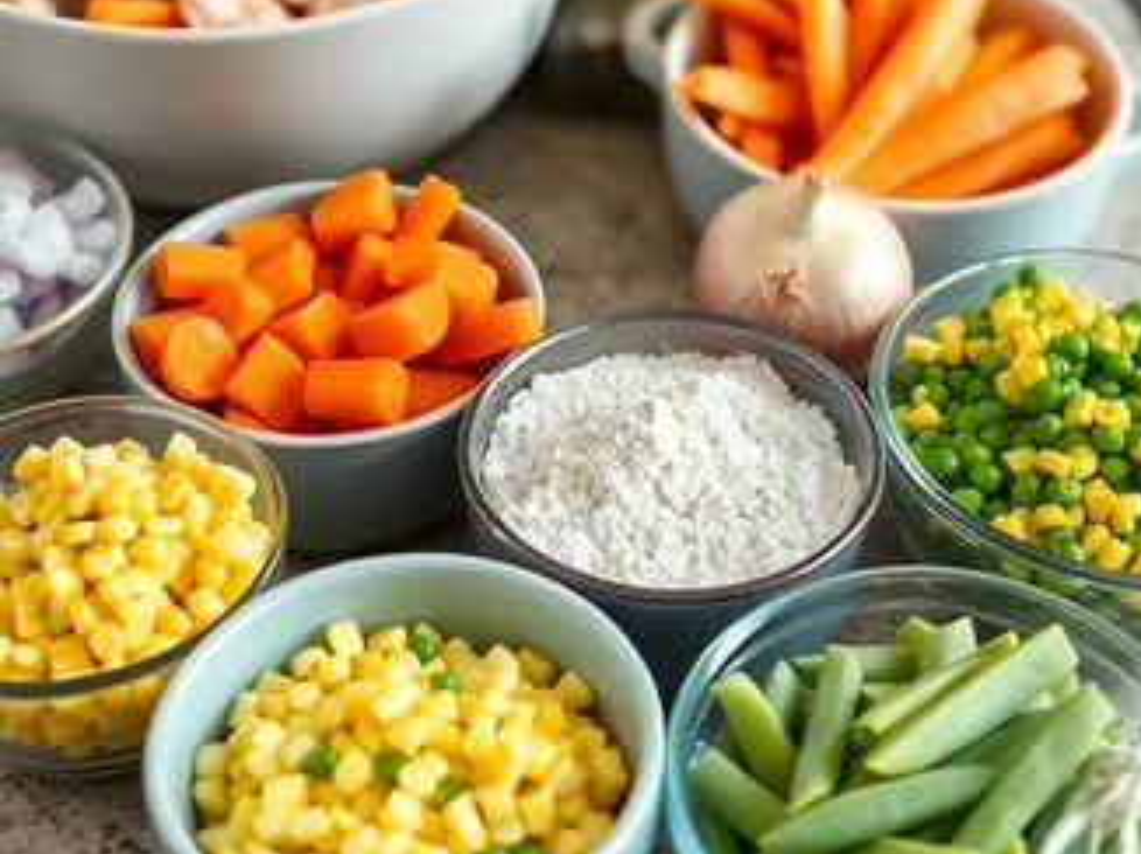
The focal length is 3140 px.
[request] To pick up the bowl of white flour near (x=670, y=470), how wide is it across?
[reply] around 120 mm
